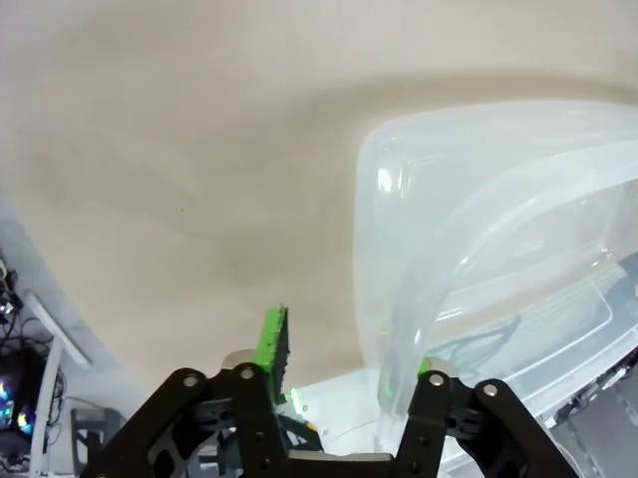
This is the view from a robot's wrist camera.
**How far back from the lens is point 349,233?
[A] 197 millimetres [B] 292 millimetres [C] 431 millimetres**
A

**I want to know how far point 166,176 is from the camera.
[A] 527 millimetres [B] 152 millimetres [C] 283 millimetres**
B

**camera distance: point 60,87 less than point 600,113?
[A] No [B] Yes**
B

